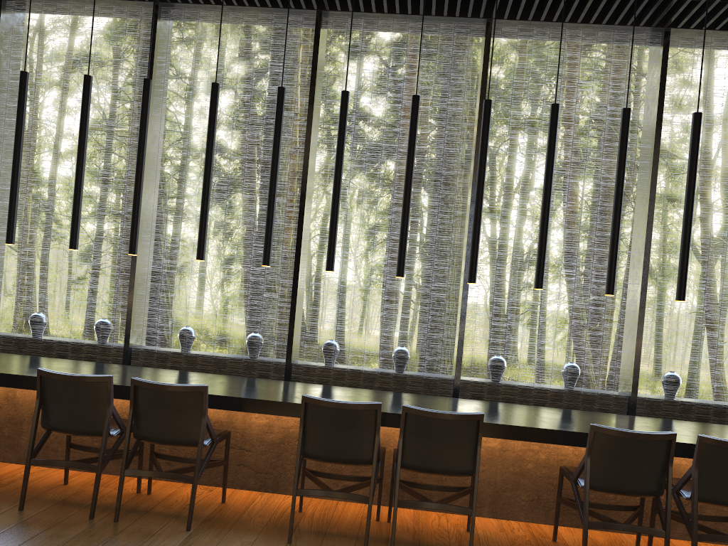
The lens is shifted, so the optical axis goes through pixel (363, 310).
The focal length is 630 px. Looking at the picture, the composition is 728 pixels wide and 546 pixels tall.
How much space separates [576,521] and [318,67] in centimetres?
427

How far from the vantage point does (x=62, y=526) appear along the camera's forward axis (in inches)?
137

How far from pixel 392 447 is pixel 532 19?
3.82 metres

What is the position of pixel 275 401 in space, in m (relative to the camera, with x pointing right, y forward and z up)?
(-0.57, 4.05, -0.59)

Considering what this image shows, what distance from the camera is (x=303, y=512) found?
405cm

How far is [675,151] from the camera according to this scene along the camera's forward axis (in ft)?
58.6

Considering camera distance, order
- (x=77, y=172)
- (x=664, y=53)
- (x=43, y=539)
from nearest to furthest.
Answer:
(x=43, y=539)
(x=77, y=172)
(x=664, y=53)

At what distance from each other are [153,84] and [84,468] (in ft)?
11.9

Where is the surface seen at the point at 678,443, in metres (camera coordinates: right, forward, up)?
(1.92, 3.85, -0.81)

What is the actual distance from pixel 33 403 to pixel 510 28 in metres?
4.93

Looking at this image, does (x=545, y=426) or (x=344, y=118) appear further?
(x=344, y=118)

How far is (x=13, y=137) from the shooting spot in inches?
231

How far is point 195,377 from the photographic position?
4.85m

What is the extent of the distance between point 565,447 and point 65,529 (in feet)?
10.2

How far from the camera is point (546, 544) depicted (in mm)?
3858

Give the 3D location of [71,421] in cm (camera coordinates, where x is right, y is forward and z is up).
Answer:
(-174, 375, -66)

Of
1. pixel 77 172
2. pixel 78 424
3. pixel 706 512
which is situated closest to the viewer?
pixel 78 424

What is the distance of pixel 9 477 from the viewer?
4238 millimetres

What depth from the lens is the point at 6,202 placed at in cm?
588

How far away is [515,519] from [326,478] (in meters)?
1.31

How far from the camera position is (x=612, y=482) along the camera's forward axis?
11.5 ft

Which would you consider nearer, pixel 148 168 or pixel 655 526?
pixel 655 526

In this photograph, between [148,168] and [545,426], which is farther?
[148,168]
